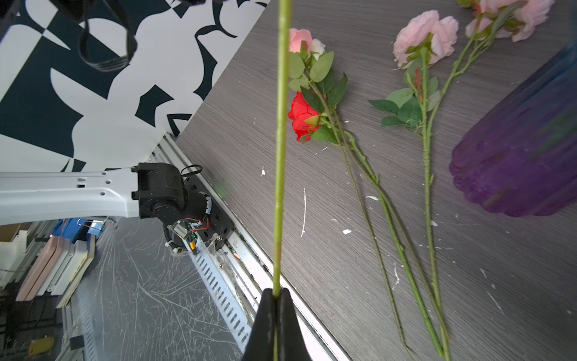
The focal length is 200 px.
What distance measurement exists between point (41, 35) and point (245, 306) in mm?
620

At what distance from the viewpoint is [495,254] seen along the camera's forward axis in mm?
226

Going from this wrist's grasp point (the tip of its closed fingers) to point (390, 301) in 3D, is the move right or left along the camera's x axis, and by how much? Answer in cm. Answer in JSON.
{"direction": "right", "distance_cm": 14.7}

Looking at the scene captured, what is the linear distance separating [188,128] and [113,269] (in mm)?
413

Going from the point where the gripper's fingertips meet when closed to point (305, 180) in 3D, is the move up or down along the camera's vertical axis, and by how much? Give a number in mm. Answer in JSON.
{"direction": "up", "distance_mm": 52}

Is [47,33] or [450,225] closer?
[450,225]

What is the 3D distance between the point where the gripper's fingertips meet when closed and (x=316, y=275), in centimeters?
23.8

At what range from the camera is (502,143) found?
0.17 metres

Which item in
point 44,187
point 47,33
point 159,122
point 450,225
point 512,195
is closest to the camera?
point 512,195

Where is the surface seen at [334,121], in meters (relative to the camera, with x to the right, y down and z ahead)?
(0.107, -0.102, 0.368)

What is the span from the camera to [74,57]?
0.43 meters

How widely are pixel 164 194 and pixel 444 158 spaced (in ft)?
1.36

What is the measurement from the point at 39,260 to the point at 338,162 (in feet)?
2.72

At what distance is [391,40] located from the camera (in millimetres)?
362

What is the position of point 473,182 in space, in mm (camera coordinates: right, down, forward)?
(207, 1, 211)

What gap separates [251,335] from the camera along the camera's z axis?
66mm

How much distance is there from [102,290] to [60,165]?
325mm

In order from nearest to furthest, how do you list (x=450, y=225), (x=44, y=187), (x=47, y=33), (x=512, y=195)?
1. (x=512, y=195)
2. (x=450, y=225)
3. (x=44, y=187)
4. (x=47, y=33)

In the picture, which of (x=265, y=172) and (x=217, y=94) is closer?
(x=265, y=172)

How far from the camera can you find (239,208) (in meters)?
0.41

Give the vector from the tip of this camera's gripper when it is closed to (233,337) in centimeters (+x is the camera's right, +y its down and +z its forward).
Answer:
(-6.8, 19.2, 24.3)

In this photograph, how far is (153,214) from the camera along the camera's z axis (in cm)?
33.4

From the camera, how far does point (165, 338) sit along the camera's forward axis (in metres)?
0.40

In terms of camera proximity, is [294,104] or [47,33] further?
[47,33]

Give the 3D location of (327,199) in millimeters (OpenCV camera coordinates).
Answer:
(86, 27, 334)

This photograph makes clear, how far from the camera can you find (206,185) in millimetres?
480

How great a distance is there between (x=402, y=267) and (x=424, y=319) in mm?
54
